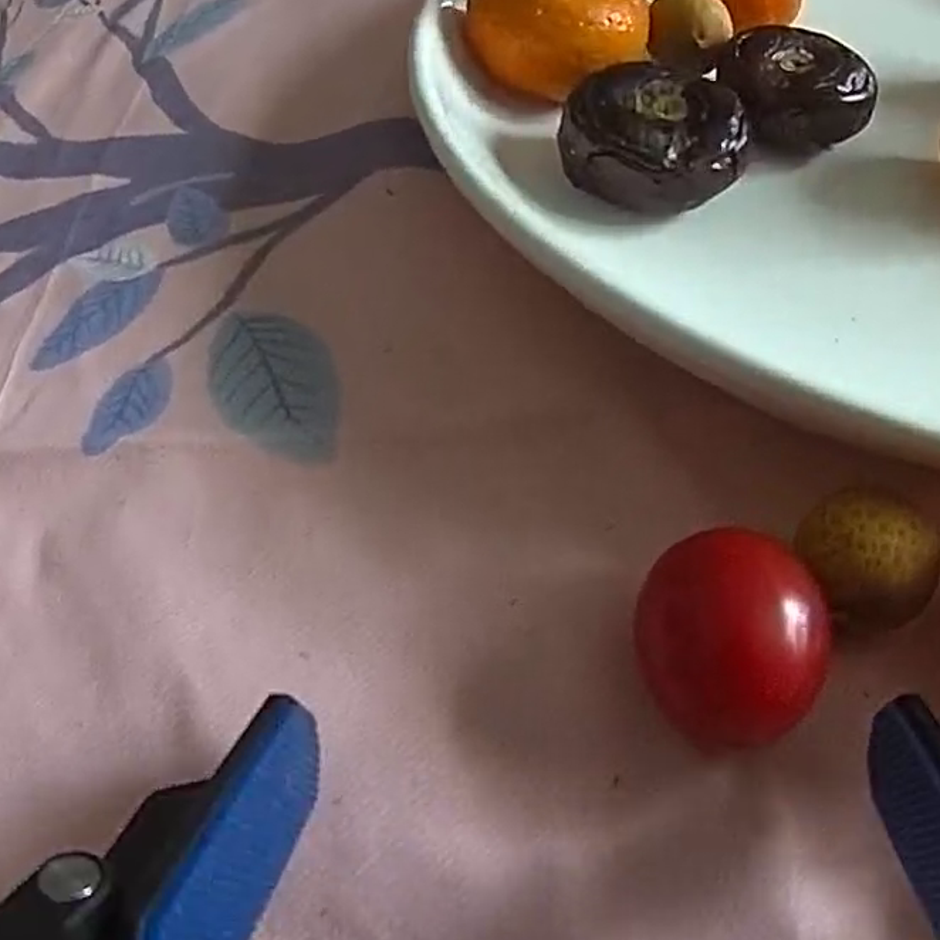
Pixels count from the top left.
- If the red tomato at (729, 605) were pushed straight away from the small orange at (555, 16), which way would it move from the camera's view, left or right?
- Right
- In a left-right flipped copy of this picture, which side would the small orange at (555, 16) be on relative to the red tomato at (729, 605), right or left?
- Right
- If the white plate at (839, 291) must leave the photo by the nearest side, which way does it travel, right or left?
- Right
